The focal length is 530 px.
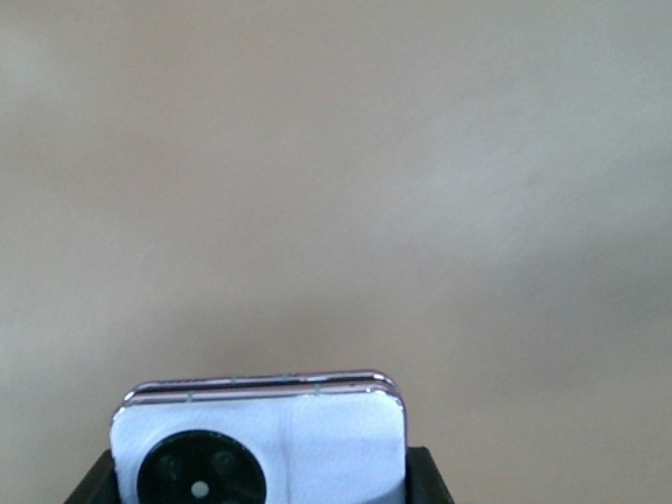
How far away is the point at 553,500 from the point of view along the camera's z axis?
0.353 meters

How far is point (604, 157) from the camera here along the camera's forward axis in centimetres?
35.5

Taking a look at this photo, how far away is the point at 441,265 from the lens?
0.357 meters

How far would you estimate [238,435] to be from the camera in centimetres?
12.6

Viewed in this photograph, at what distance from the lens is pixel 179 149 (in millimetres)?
363

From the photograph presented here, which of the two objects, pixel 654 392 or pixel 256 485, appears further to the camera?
pixel 654 392

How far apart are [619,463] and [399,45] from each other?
31.2 centimetres

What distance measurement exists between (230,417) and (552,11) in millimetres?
347

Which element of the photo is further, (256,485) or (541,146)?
(541,146)

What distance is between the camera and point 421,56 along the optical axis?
0.359 m

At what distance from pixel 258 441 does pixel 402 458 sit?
0.036m

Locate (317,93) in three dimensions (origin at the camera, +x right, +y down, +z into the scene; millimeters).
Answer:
(-13, -107, 361)

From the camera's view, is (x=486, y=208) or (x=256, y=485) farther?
(x=486, y=208)

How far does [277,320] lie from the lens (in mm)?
359

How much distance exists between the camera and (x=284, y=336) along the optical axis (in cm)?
35.9

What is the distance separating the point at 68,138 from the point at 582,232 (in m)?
0.357

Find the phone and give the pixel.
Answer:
(320,439)

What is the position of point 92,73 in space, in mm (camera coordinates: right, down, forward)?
(-172, -126, 365)
